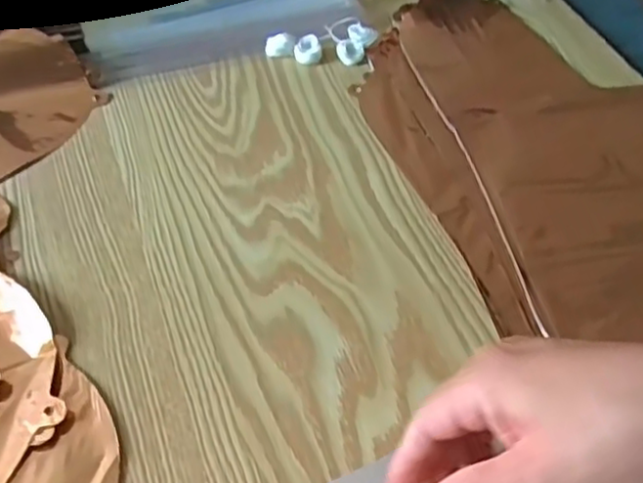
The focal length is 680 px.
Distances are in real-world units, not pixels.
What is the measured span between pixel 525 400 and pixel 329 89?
325mm

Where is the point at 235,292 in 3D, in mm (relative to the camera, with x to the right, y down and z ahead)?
(-50, 30, 395)

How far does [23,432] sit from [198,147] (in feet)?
0.71

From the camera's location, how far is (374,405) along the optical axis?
13.93 inches

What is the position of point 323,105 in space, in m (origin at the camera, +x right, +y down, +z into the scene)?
(0.002, -0.101, 0.504)

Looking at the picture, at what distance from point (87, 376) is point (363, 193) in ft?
0.67

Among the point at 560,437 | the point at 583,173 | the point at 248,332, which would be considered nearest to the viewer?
the point at 560,437

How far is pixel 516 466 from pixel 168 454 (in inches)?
6.69

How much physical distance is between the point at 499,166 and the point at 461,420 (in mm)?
240

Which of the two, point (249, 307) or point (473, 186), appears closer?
point (249, 307)

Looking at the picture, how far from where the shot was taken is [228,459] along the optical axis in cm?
33.4

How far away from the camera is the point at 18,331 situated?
0.37 m

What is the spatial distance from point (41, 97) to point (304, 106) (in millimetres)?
189

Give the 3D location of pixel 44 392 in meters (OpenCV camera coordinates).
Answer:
(-0.141, 0.077, 0.347)

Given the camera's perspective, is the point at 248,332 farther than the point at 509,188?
No

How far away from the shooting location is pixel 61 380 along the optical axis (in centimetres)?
35.3

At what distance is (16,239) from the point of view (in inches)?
16.25

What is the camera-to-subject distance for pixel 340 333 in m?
0.38

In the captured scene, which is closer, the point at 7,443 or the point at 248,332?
the point at 7,443

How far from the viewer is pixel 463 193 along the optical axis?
0.45 metres

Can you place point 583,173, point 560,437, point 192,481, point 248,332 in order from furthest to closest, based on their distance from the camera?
point 583,173 → point 248,332 → point 192,481 → point 560,437

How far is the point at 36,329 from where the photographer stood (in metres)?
0.37

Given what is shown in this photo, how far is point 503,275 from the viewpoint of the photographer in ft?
1.35
